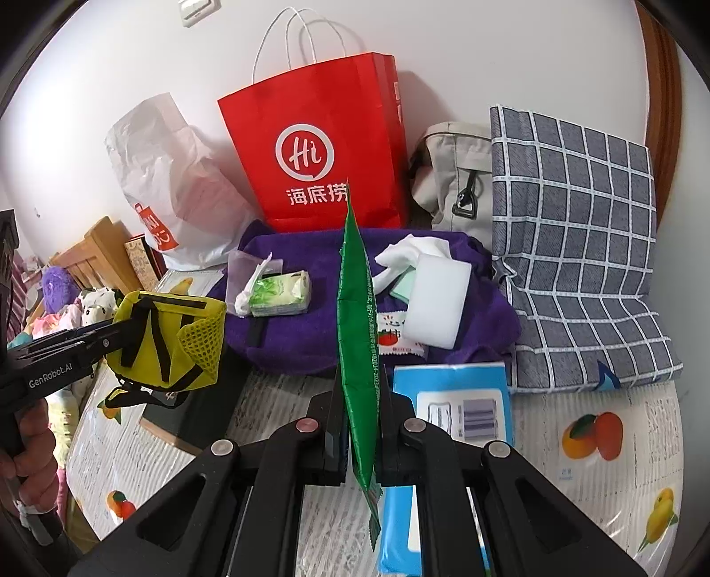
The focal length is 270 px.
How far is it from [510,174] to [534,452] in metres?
0.268

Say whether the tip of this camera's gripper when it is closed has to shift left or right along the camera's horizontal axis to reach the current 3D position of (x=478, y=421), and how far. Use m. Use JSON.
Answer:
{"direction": "right", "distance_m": 0.079}

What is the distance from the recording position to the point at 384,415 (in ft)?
0.275

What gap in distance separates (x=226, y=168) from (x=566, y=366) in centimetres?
63.9

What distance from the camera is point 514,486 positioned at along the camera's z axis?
1.93 inches

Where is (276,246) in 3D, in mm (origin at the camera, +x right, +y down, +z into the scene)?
(-133, -87, 409)

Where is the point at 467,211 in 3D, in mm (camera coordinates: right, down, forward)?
(135, -115, 315)

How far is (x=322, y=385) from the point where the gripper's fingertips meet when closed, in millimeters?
153

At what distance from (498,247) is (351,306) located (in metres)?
0.239

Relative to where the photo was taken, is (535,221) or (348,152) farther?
(348,152)

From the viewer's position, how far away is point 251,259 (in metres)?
0.389

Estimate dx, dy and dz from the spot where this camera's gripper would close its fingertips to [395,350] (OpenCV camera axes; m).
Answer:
(0.031, 0.009, 0.125)

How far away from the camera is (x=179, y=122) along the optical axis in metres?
0.273

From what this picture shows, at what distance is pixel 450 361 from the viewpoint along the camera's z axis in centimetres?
22.5

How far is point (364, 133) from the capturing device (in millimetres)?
284

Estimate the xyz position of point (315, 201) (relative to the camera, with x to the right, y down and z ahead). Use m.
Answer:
(-0.066, -0.146, 0.373)

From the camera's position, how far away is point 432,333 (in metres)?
0.241

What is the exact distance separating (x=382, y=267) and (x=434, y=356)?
0.153 metres

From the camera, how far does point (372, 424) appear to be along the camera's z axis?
7.6cm

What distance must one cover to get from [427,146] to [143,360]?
379 millimetres

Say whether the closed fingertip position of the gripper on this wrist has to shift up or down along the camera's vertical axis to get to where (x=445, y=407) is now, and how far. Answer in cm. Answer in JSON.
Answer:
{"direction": "down", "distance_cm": 3.7}

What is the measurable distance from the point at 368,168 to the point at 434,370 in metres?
0.257

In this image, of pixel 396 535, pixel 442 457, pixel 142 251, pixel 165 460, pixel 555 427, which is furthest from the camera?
pixel 142 251

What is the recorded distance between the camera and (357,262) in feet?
0.293

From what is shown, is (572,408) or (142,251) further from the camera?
(142,251)

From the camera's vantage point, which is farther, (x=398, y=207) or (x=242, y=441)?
(x=398, y=207)

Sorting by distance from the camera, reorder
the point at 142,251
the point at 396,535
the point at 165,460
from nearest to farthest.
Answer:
1. the point at 396,535
2. the point at 165,460
3. the point at 142,251
